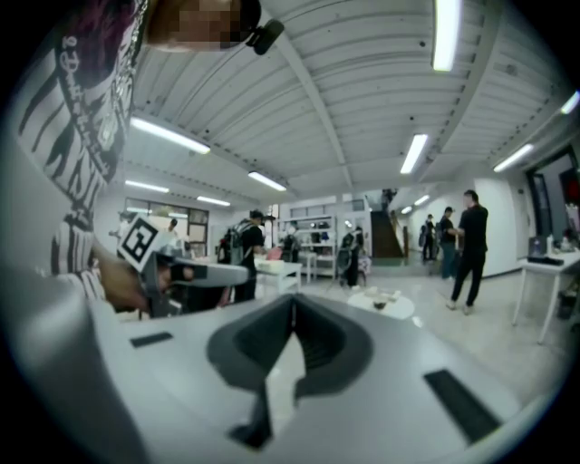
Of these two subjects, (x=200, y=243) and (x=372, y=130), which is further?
(x=200, y=243)

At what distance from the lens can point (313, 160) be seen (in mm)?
2827

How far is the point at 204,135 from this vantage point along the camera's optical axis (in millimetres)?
1754

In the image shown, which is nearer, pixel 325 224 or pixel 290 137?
pixel 290 137

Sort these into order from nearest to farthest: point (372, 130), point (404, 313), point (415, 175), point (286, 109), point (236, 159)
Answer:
point (404, 313)
point (286, 109)
point (372, 130)
point (236, 159)
point (415, 175)

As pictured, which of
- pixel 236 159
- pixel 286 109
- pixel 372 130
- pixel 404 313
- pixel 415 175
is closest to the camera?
pixel 404 313

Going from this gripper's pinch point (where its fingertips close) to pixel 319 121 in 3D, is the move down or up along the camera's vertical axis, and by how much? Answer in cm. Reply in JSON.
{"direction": "up", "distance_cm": 164.0}

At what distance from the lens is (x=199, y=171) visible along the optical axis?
2.886 metres

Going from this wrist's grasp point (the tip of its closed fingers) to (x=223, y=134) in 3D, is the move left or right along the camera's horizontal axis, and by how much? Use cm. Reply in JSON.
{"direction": "left", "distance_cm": 115.4}

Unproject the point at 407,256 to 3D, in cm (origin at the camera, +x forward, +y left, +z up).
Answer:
(429.1, -437.3, -110.8)

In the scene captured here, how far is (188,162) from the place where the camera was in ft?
7.973

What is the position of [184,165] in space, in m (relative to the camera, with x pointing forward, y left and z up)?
(2.503, 2.552, 1.469)

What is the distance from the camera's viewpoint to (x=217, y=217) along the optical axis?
5837 millimetres

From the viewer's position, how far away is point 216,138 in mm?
1872

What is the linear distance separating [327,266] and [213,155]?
427.5 cm

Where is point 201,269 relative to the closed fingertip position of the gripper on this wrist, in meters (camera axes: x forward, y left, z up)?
(0.050, 0.116, -0.002)

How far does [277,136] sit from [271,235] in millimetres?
5475

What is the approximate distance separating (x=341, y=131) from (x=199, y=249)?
21.772ft

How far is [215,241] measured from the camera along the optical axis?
5410mm

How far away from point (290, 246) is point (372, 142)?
8.917ft

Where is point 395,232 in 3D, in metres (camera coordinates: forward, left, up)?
(4.966, -4.298, -0.179)

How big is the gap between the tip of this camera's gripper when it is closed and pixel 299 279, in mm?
2027

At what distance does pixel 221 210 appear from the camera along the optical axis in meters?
5.975

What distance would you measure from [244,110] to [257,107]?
19.8 centimetres

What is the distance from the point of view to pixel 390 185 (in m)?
3.396

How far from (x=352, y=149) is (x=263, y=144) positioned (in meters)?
1.727

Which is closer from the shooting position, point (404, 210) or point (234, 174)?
point (234, 174)
